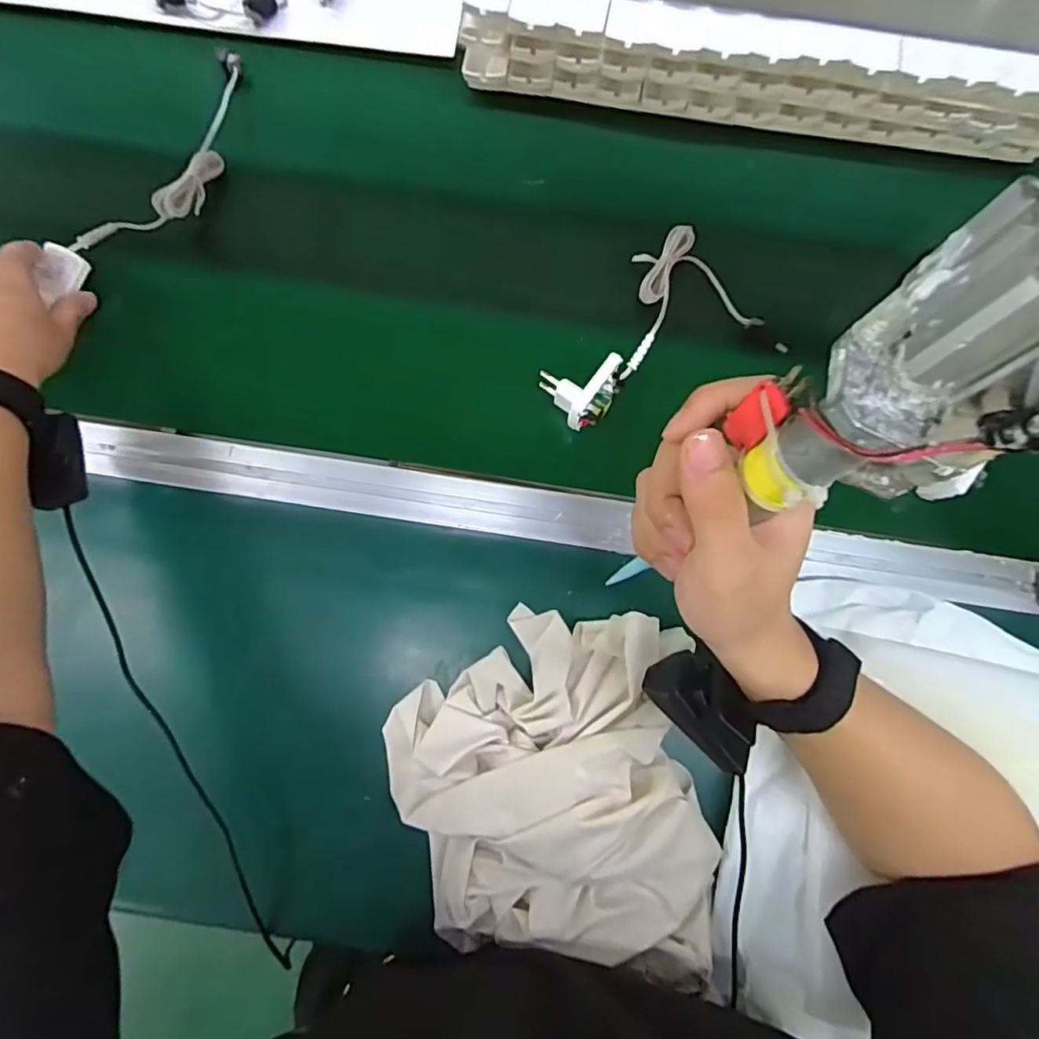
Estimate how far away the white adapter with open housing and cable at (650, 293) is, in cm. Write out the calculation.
Edge pixels: (549, 396), (716, 275)
Actual size ≈ 16.7 cm
Size in pixels = √((716 - 549)² + (396 - 275)²) = 206 px
Focal length ≈ 580 px
Depth = focal length · actual size / size in pixels = 580 · 16.7 / 206 = 47.0 cm
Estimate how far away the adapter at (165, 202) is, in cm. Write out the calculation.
Edge pixels: (241, 75), (38, 293)
Actual size ≈ 25.3 cm
Size in pixels = √((241 - 38)² + (293 - 75)²) = 298 px
Depth = focal length · actual size / size in pixels = 580 · 25.3 / 298 = 49.2 cm
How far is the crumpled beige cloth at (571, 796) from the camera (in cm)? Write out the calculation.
Edge pixels: (554, 610), (554, 952)
Actual size ≈ 23.2 cm
Size in pixels = 952 - 610 = 342 px
Depth = focal length · actual size / size in pixels = 580 · 23.2 / 342 = 39.3 cm
